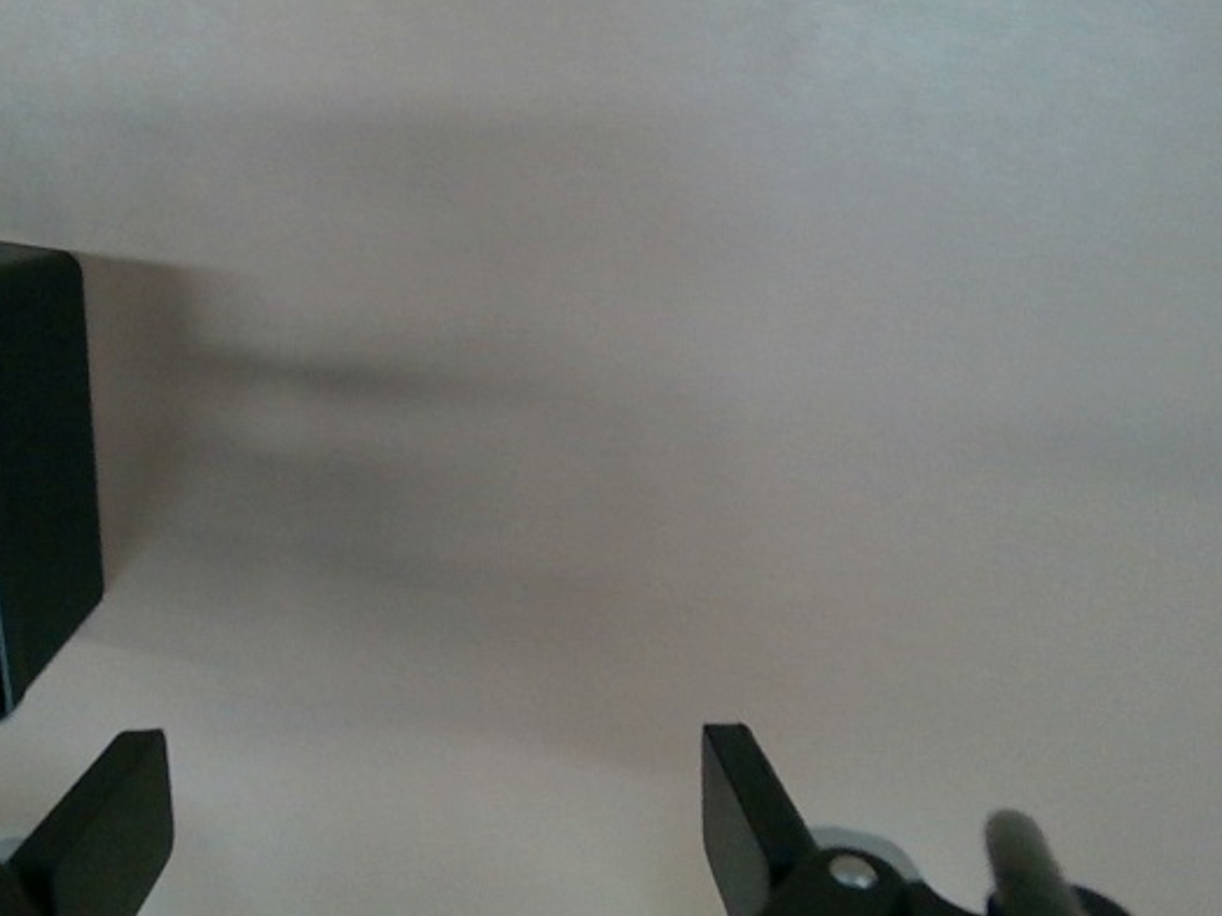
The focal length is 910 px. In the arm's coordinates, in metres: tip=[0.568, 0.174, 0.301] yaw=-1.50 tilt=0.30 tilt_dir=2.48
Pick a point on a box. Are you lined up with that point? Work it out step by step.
Box: pixel (26, 482)
Going straight down, the gripper lands at: (594, 331)
Offset right in the picture ≈ -0.271 m
Offset up in the picture ≈ -0.067 m
Picture right, in the arm's axes = (cos(yaw), sin(yaw)) = (cos(-1.50), sin(-1.50)) = (0.071, -0.997)
Picture up, in the arm's axes = (-sin(yaw), cos(yaw)) = (0.997, 0.071)
Move = offset right * picture right + offset up * picture up = -0.271 * (0.071, -0.997) + (-0.067) * (0.997, 0.071) = (-0.086, 0.265) m
New position = tip + move = (0.568, 0.174) + (-0.086, 0.265) = (0.482, 0.439) m
Length of the move = sqrt((-0.086)^2 + 0.265^2) = 0.279 m
Lined up (within 0.02 m)? 0.279 >= 0.02, so no
